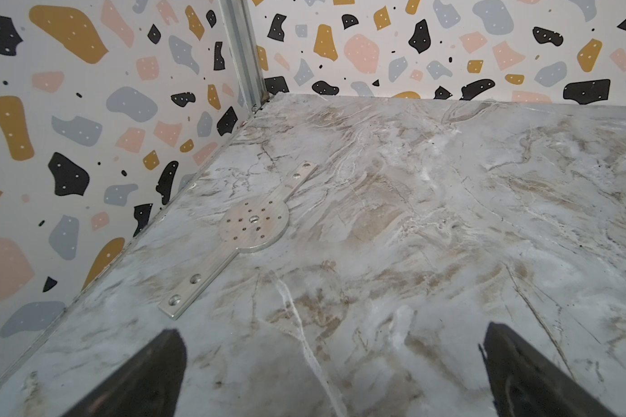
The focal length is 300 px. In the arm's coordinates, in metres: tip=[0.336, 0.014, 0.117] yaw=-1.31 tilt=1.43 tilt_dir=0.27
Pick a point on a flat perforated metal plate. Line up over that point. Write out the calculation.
Flat perforated metal plate: pixel (252, 224)
Spot straight below the gripper: below the image
Error right in the image: about -0.083 m
Error up in the image: about 0.164 m
Image right, in the arm's axes = (cos(yaw), sin(yaw)) = (cos(-1.31), sin(-1.31)) = (0.258, -0.966)
Image up, in the arm's axes = (-sin(yaw), cos(yaw)) = (0.966, 0.258)
Move = error right * image right + error up * image up = -0.083 * (0.258, -0.966) + 0.164 * (0.966, 0.258) = (0.137, 0.122) m
New position = tip + move = (0.336, 0.014) + (0.137, 0.122) = (0.473, 0.136) m
Distance to move = sqrt(0.137^2 + 0.122^2) = 0.183 m
Already lined up (within 0.02 m)? 0.183 >= 0.02, so no
